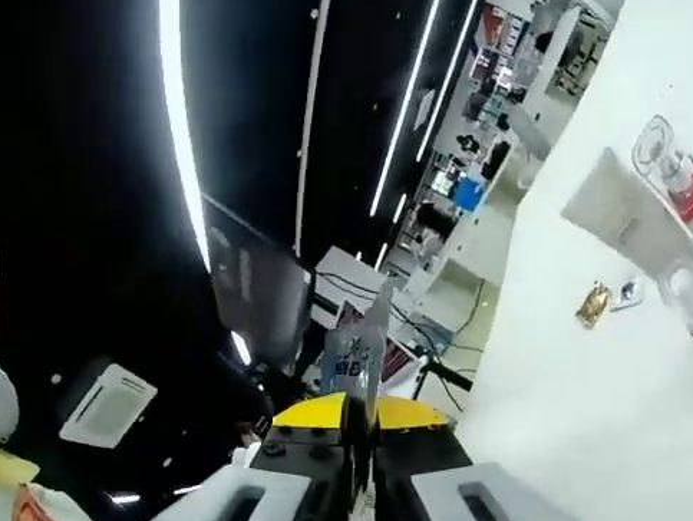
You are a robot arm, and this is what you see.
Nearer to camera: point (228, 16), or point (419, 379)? point (419, 379)
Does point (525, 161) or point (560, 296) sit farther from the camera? point (525, 161)
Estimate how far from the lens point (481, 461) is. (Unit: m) 0.4 metres
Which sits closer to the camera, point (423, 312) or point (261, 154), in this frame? point (261, 154)
